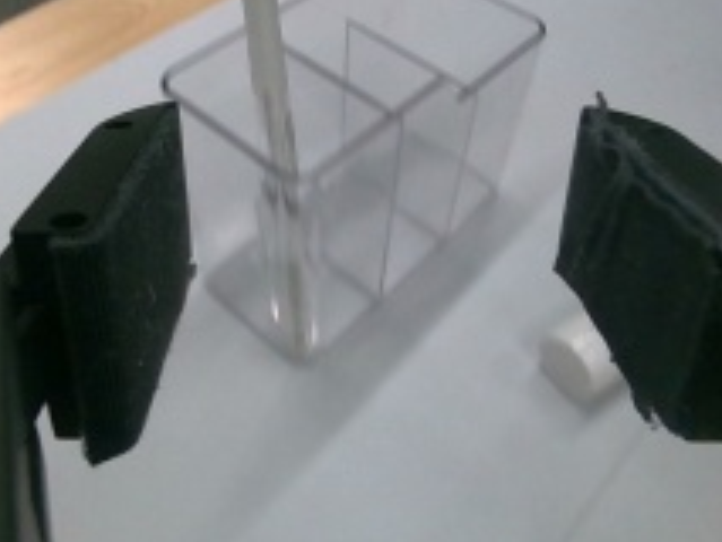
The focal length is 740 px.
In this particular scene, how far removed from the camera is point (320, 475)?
0.811 ft

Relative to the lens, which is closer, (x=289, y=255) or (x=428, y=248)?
(x=289, y=255)

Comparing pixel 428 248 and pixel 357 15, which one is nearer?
pixel 357 15

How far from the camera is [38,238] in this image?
77 mm

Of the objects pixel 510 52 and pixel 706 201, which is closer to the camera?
pixel 706 201

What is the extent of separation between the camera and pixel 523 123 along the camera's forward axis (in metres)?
0.353

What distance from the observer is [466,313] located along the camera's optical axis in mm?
287

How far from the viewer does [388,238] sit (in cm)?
25.7

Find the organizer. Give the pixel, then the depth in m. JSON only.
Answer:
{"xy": [357, 164], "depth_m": 0.206}

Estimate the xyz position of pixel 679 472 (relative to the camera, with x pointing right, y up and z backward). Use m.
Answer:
(0.106, -0.067, -0.254)

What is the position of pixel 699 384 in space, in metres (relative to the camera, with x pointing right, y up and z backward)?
(0.038, -0.013, -0.086)

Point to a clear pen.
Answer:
[269,110]

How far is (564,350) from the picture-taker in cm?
25.6

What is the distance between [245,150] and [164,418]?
0.360 feet

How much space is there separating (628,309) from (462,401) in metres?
0.174

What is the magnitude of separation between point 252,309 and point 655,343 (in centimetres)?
19.8

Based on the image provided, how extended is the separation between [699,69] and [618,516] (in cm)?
24.9

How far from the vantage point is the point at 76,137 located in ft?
1.101

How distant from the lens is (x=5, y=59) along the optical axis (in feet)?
1.298
